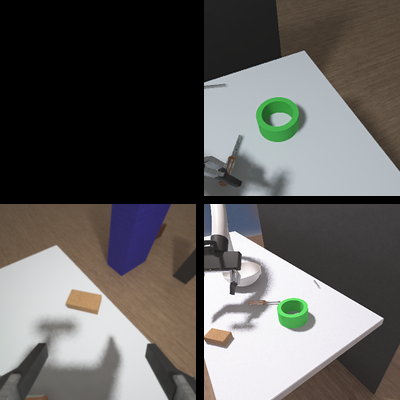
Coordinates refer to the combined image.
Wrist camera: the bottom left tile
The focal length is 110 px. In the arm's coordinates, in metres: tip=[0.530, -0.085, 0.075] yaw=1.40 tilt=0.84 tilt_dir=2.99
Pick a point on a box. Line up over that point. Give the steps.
Box: pixel (84, 301)
Going straight down, the gripper lands at: (97, 355)
Error right in the picture: about -0.027 m
Error up in the picture: about 0.100 m
Picture right, in the arm's axes = (cos(yaw), sin(yaw)) = (cos(1.40), sin(1.40)) = (0.170, 0.985)
Picture up, in the arm's axes = (-sin(yaw), cos(yaw)) = (-0.985, 0.170)
Move = error right * picture right + error up * picture up = -0.027 * (0.170, 0.985) + 0.100 * (-0.985, 0.170) = (-0.103, -0.010) m
Target = tip + move = (0.530, -0.085) + (-0.103, -0.010) = (0.427, -0.095) m
Length of the move = sqrt((-0.103)^2 + (-0.010)^2) = 0.103 m
Already lined up (within 0.02 m)? 0.103 >= 0.02, so no
